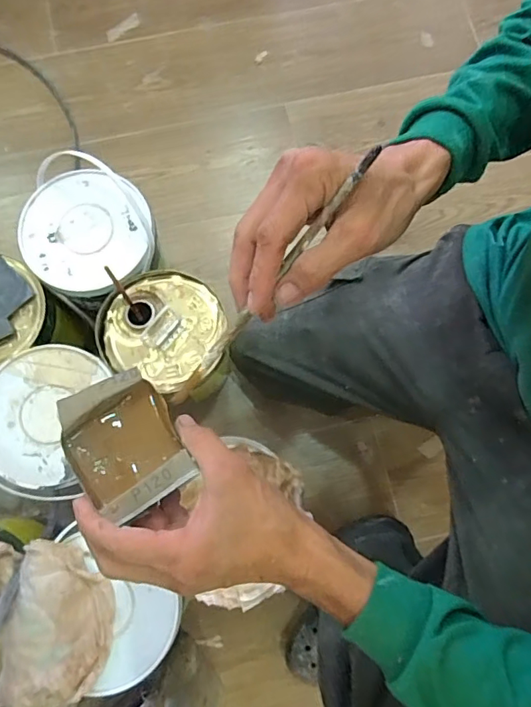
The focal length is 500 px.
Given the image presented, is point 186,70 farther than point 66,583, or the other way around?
point 186,70

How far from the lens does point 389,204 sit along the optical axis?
0.958 feet

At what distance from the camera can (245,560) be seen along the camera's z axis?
0.301m

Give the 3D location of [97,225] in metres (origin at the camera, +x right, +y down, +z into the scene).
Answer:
(-0.224, -0.170, 0.668)

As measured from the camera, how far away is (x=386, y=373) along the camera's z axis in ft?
1.896

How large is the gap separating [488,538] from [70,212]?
2.014 ft

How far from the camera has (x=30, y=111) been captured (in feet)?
3.107

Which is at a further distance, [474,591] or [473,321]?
[473,321]

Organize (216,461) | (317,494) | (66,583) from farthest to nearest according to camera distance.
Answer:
(317,494) → (66,583) → (216,461)

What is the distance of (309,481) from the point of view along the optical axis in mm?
813

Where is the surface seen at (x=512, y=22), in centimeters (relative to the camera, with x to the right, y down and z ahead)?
(17.9, -24.1, 36.4)

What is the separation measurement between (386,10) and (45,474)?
3.511 feet

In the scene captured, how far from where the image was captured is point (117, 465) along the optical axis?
0.352 m

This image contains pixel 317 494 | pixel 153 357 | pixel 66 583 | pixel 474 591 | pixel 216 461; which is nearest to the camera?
pixel 216 461

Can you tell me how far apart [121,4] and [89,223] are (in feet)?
2.066

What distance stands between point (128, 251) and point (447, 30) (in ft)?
2.680

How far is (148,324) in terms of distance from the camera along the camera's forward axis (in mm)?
651

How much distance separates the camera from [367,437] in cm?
82.8

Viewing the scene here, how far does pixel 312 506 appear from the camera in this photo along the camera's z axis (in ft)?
2.635

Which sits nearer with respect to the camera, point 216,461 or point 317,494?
point 216,461

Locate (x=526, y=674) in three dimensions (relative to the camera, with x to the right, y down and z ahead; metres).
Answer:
(0.147, 0.181, 0.282)

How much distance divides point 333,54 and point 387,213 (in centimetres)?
86.7

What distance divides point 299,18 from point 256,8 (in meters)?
0.089
